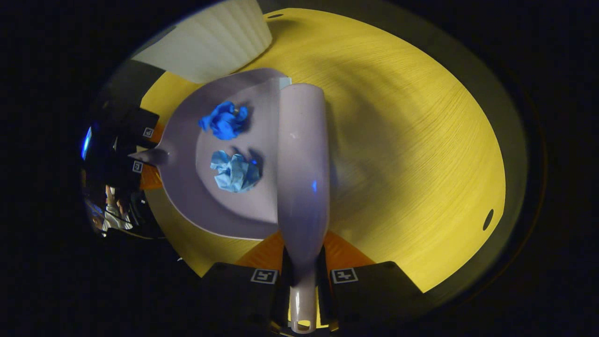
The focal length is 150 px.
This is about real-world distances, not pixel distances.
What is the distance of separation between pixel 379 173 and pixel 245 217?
0.555 ft

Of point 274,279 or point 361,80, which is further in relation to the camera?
point 361,80

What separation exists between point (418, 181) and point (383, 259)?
0.12 m

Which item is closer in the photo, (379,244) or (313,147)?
(313,147)

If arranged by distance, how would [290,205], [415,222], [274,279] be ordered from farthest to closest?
[415,222], [290,205], [274,279]

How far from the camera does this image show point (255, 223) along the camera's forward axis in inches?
6.59

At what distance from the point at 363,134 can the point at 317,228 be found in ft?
0.39

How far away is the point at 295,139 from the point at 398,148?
0.12 m

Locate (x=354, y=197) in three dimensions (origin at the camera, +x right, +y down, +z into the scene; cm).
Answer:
(5.7, 3.0, 14.9)

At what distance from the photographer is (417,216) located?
133 millimetres

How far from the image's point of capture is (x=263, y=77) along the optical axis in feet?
0.54

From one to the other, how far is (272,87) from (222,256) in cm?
30.1

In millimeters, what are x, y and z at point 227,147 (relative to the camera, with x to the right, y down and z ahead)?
(-97, -37, 179)

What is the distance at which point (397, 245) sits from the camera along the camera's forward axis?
138mm

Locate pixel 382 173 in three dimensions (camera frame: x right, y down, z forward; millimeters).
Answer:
(88, 2, 143)

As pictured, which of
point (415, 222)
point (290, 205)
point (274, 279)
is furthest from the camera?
point (415, 222)

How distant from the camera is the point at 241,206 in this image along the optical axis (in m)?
0.18

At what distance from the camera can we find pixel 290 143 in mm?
101

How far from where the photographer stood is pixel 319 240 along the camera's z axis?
0.09m

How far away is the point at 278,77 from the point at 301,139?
0.466 feet

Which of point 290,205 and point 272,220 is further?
point 272,220

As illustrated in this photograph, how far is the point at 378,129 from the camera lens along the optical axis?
0.468 feet

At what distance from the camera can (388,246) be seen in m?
0.14
